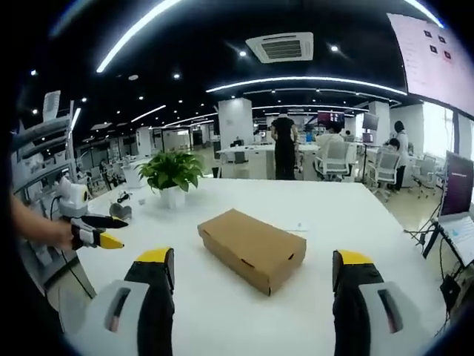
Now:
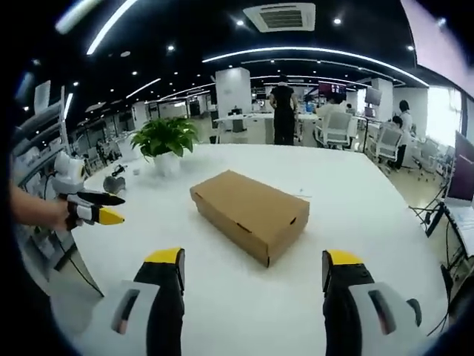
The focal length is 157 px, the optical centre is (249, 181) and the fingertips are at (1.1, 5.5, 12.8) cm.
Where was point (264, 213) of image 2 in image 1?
[266, 250]
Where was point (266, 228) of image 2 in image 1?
[267, 263]
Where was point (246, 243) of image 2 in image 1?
[249, 276]
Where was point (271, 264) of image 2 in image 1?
[272, 293]
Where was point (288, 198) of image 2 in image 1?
[287, 236]
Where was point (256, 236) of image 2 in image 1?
[258, 270]
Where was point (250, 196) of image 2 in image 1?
[253, 235]
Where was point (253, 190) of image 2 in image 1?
[256, 229]
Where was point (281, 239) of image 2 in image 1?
[281, 271]
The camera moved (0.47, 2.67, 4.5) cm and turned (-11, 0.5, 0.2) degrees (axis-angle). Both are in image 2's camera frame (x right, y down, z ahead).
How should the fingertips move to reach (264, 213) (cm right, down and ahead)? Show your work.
Match in image 1: (266, 250)
Lens distortion: small
With the camera's turn undone = (266, 250) rotated by (11, -0.5, -0.2) degrees = (264, 216)
Disparity in y = 216 - 213 = 3 px, too small to triangulate
Depth: about 31.4 cm
Right of the camera: about 3.2 cm
Down from the camera: about 6.6 cm
From the fingertips = (right, down, depth) - fingertips = (3.2, 6.6, 31.4) - (1.1, 5.5, 12.8) = (2.1, 1.1, 18.6) cm
Is that point where the fingertips would close? no
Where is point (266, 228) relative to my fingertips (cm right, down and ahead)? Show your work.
Match in image 1: (267, 263)
Lens distortion: small
With the camera's turn undone = (267, 263) rotated by (11, -0.5, -0.2) degrees = (265, 228)
Disparity in x = 265 - 266 = -1 px, too small to triangulate
Depth: about 27.7 cm
Right of the camera: about 3.1 cm
Down from the camera: about 8.6 cm
From the fingertips = (right, down, depth) - fingertips = (3.1, 8.6, 27.7) - (1.1, 5.5, 12.8) = (2.0, 3.1, 14.9) cm
Is that point where the fingertips would close? no
